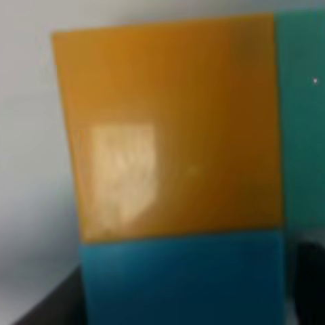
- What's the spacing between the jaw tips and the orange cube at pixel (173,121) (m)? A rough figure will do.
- ~0.05 m.
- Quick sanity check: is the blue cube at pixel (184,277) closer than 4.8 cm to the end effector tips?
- Yes.
